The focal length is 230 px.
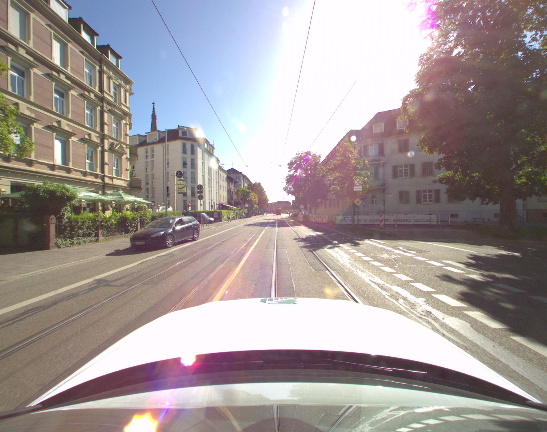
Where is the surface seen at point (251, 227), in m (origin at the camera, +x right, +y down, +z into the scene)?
(-2.27, 1.15, 23.39)

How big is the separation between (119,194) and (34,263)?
12294mm

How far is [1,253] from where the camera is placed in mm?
8947

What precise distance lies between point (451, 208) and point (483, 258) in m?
24.2

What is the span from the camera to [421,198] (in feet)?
91.3

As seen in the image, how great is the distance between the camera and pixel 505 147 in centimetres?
1158

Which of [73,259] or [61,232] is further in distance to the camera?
[61,232]

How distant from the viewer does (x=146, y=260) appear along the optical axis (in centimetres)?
791

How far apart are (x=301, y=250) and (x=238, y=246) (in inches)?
124

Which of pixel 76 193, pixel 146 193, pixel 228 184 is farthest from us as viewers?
pixel 228 184

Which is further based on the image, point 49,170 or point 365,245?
point 49,170

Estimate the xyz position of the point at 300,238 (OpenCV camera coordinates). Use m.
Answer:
(1.54, 1.28, 13.13)

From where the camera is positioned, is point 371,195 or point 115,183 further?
point 371,195

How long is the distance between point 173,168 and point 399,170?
37.9m

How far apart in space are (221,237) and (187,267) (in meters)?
8.15

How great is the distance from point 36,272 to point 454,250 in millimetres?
13984

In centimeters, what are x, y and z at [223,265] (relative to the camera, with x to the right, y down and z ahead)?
(-148, 146, 690)

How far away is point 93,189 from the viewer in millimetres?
19642

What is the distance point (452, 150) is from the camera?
12.1m

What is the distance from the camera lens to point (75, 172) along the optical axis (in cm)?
1786

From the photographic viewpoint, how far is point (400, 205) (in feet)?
95.2

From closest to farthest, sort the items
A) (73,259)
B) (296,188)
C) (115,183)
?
(73,259) < (115,183) < (296,188)

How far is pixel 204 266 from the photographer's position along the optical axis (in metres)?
6.74
